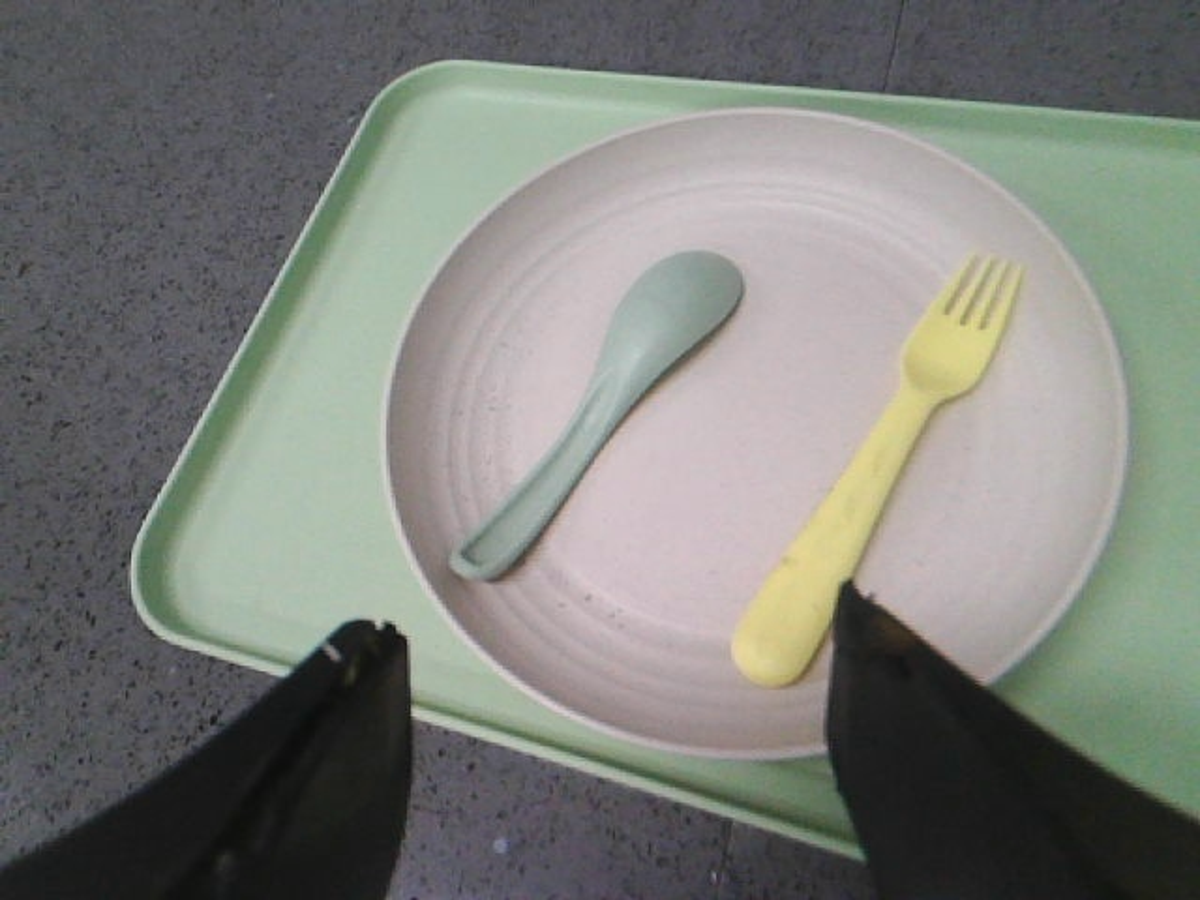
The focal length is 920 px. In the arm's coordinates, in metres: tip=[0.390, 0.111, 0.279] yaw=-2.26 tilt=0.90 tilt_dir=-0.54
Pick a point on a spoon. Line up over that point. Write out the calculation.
Spoon: at (689, 291)
Spot straight below the gripper: (727, 839)
Offset right in the picture ≈ 0.004 m
Offset up in the picture ≈ 0.172 m
Picture right, in the arm's axes = (cos(yaw), sin(yaw)) = (cos(-2.26), sin(-2.26)) = (-0.636, -0.772)
Picture up, in the arm's axes = (-sin(yaw), cos(yaw)) = (0.772, -0.636)
Move = offset right × picture right + offset up × picture up = 0.004 × (-0.636, -0.772) + 0.172 × (0.772, -0.636) = (0.130, -0.112) m
Goal = tip + move = (0.390, 0.111) + (0.130, -0.112) = (0.520, -0.001) m
Length of the move = √(0.130² + (-0.112)²) = 0.172 m
Already lined up (within 0.02 m)? 0.172 ≥ 0.02, so no
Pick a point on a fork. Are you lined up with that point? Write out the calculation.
Fork: at (780, 629)
Spot straight below the gripper: (727, 839)
Offset right in the picture ≈ 0.022 m
Offset up in the picture ≈ 0.054 m
Picture right, in the arm's axes = (cos(yaw), sin(yaw)) = (cos(-2.26), sin(-2.26)) = (-0.636, -0.772)
Picture up, in the arm's axes = (-sin(yaw), cos(yaw)) = (0.772, -0.636)
Move = offset right × picture right + offset up × picture up = 0.022 × (-0.636, -0.772) + 0.054 × (0.772, -0.636) = (0.028, -0.051) m
Goal = tip + move = (0.390, 0.111) + (0.028, -0.051) = (0.418, 0.060) m
Length of the move = √(0.028² + (-0.051)²) = 0.058 m
Lined up (within 0.02 m)? 0.058 ≥ 0.02, so no
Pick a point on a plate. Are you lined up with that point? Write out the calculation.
Plate: at (844, 216)
Spot straight below the gripper: (727, 839)
Offset right in the picture ≈ 0.061 m
Offset up in the picture ≈ 0.203 m
Picture right, in the arm's axes = (cos(yaw), sin(yaw)) = (cos(-2.26), sin(-2.26)) = (-0.636, -0.772)
Picture up, in the arm's axes = (-sin(yaw), cos(yaw)) = (0.772, -0.636)
Move = offset right × picture right + offset up × picture up = 0.061 × (-0.636, -0.772) + 0.203 × (0.772, -0.636) = (0.118, -0.176) m
Goal = tip + move = (0.390, 0.111) + (0.118, -0.176) = (0.508, -0.065) m
Length of the move = √(0.118² + (-0.176)²) = 0.212 m
Lined up (within 0.02 m)? 0.212 ≥ 0.02, so no
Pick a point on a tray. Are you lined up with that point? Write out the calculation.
Tray: at (269, 544)
Spot straight below the gripper: (727, 839)
Offset right in the picture ≈ -0.150 m
Offset up in the picture ≈ 0.098 m
Picture right, in the arm's axes = (cos(yaw), sin(yaw)) = (cos(-2.26), sin(-2.26)) = (-0.636, -0.772)
Picture up, in the arm's axes = (-sin(yaw), cos(yaw)) = (0.772, -0.636)
Move = offset right × picture right + offset up × picture up = -0.150 × (-0.636, -0.772) + 0.098 × (0.772, -0.636) = (0.171, 0.053) m
Goal = tip + move = (0.390, 0.111) + (0.171, 0.053) = (0.561, 0.164) m
Length of the move = √(0.171² + 0.053²) = 0.179 m
Lined up (within 0.02 m)? 0.179 ≥ 0.02, so no
